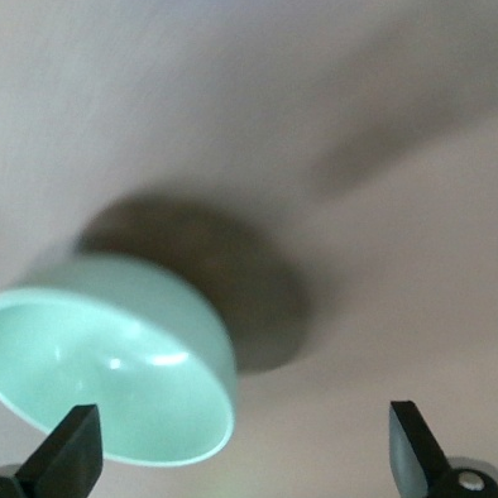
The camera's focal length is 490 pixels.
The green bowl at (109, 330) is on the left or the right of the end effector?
The answer is left.
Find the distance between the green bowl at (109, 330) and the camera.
I'd say 28.3 centimeters.
